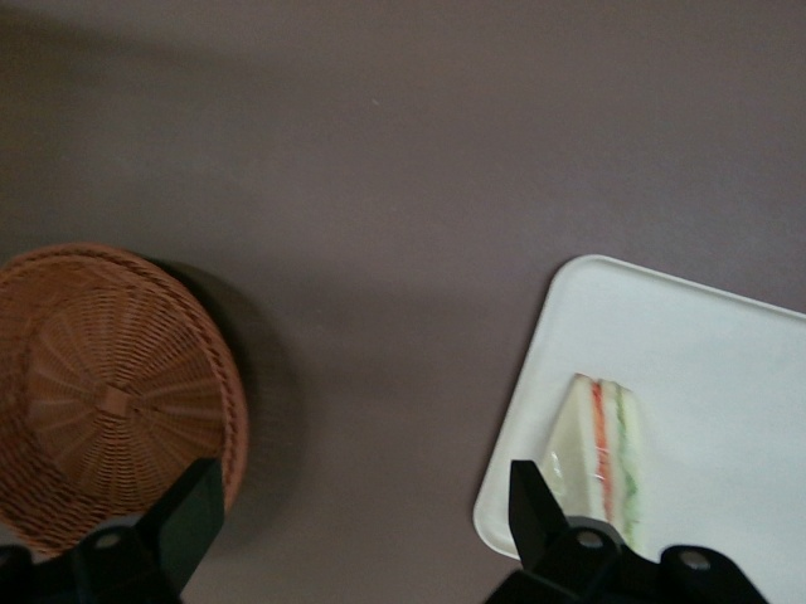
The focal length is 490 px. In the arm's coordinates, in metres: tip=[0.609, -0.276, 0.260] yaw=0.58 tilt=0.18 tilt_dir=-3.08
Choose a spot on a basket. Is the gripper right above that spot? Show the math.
Basket: at (121, 390)
Going straight down, the gripper lands at: (439, 346)
Offset right in the picture ≈ -0.294 m
Offset up in the picture ≈ -0.044 m
Picture right, in the arm's axes = (cos(yaw), sin(yaw)) = (cos(0.58), sin(0.58)) = (0.836, 0.548)
Picture up, in the arm's axes = (-sin(yaw), cos(yaw)) = (-0.548, 0.836)
Move = offset right × picture right + offset up × picture up = -0.294 × (0.836, 0.548) + (-0.044) × (-0.548, 0.836) = (-0.222, -0.198) m
Target = tip + move = (0.609, -0.276) + (-0.222, -0.198) = (0.387, -0.474) m
Length of the move = √((-0.222)² + (-0.198)²) = 0.297 m
Lined up (within 0.02 m)? 0.297 ≥ 0.02, so no
